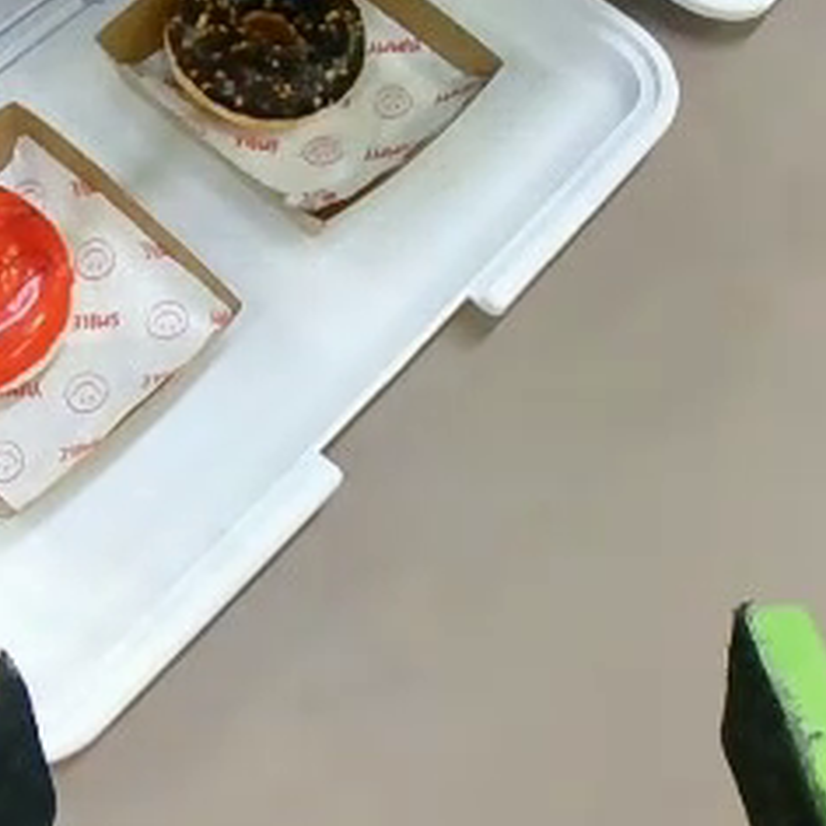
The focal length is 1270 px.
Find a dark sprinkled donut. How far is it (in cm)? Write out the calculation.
Pixel: (264, 29)
Edge pixels: (166, 38), (365, 38)
Apparent size = 365 − 166 = 199 px
True size ≈ 9.2 cm
Depth = focal length × true size ÷ apparent size = 1270 × 9.2 ÷ 199 = 58.7 cm
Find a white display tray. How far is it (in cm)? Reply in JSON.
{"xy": [96, 582], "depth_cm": 48.1}
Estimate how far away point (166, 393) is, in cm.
51.7
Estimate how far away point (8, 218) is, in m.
0.513
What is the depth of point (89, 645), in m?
0.469
